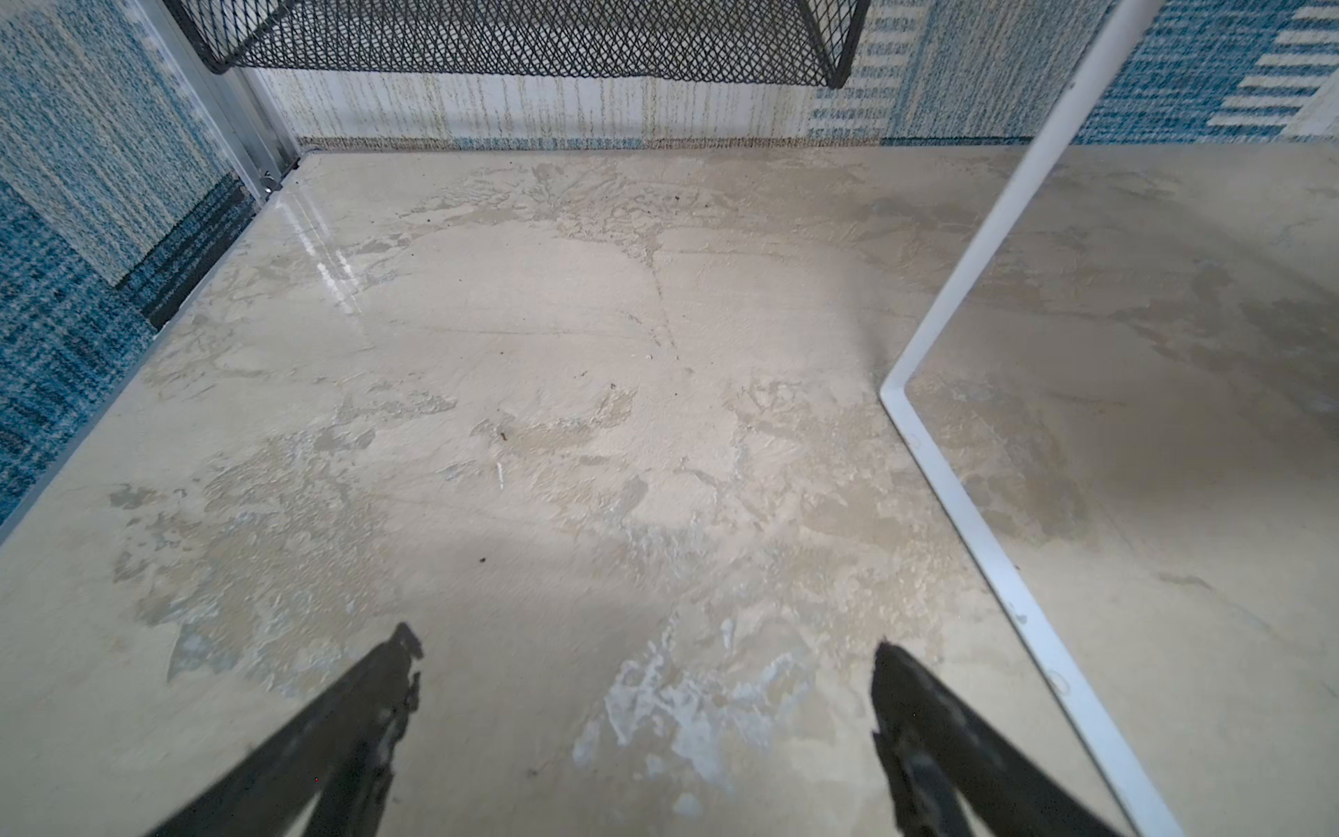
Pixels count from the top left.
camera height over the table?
6.8 in
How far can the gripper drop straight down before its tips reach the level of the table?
2.6 in
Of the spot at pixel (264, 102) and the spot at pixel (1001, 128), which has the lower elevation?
The spot at pixel (1001, 128)
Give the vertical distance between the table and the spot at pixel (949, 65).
1.5 in
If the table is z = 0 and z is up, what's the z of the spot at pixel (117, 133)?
1.6 in
